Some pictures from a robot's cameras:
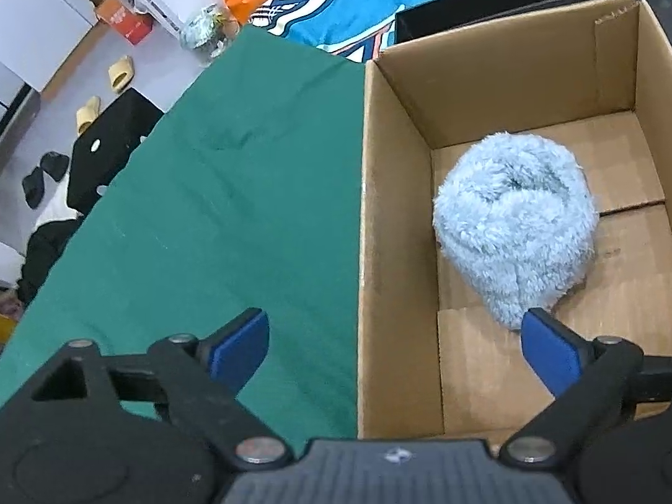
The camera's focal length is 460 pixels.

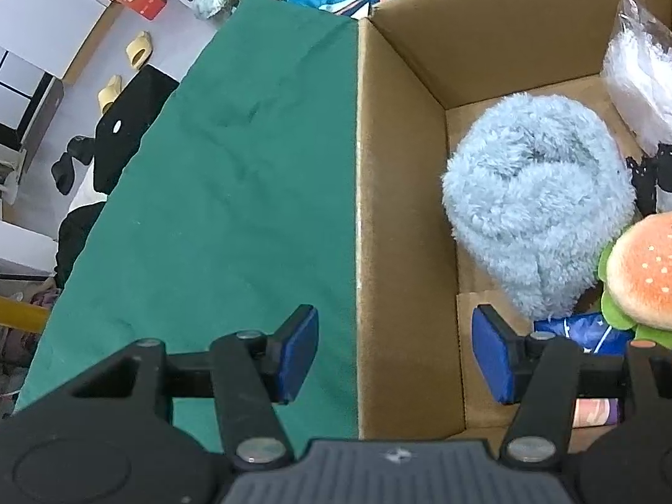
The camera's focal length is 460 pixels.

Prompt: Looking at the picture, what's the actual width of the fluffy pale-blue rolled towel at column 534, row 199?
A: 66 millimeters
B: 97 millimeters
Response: A: 66 millimeters

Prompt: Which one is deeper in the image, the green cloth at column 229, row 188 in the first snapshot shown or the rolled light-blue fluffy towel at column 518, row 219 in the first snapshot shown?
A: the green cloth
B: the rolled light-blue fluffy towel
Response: A: the green cloth

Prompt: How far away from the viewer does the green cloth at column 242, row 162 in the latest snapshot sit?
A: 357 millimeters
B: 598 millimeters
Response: A: 357 millimeters

